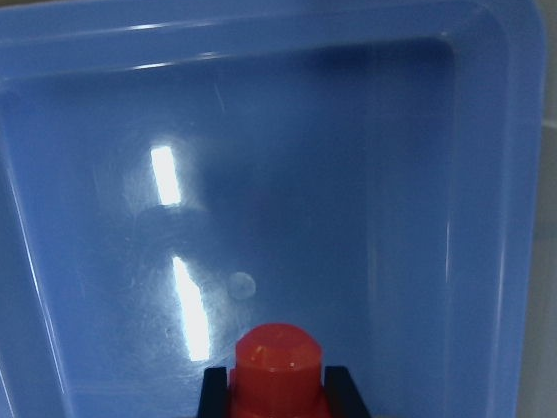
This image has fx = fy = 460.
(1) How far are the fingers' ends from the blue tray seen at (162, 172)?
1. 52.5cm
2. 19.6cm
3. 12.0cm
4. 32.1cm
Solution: 3. 12.0cm
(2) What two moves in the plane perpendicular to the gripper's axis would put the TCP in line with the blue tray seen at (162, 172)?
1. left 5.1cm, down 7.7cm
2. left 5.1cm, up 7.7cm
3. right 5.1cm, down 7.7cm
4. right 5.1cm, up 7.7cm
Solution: 2. left 5.1cm, up 7.7cm
